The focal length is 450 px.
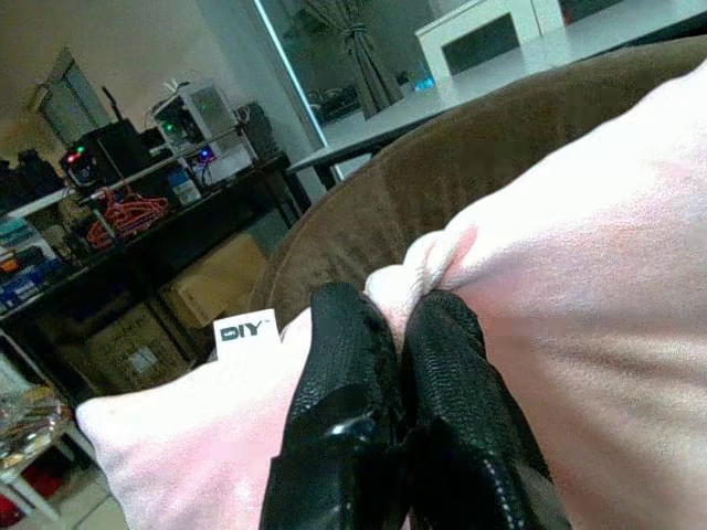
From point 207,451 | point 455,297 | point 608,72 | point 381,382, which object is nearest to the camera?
point 381,382

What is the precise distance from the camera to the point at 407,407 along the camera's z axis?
0.223ft

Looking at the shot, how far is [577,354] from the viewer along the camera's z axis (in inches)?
4.13

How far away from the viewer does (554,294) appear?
101 mm

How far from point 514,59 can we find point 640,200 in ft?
3.592

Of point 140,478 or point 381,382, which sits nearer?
point 381,382

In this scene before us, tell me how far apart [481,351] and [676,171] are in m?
0.068

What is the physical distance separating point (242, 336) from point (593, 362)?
9.4 cm

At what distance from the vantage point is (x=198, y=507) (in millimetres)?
119

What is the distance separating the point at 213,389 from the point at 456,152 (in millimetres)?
619

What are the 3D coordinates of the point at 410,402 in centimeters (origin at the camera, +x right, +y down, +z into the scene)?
(0.9, 2.2, 6.8)

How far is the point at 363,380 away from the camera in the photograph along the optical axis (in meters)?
0.063

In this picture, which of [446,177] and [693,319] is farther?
[446,177]

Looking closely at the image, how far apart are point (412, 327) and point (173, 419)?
80 millimetres

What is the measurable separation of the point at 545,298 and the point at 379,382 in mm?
56

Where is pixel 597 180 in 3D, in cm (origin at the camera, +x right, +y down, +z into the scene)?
(5.7, -1.8, 10.4)

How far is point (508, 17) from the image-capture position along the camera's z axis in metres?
1.260

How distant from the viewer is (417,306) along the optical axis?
8.7 centimetres

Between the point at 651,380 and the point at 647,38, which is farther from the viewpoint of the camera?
the point at 647,38

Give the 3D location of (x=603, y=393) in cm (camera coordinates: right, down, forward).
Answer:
(6.0, 3.2, 10.5)

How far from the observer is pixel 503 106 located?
0.641m

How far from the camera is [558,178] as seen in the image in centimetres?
11.0

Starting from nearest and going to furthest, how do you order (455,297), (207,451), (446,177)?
(455,297), (207,451), (446,177)
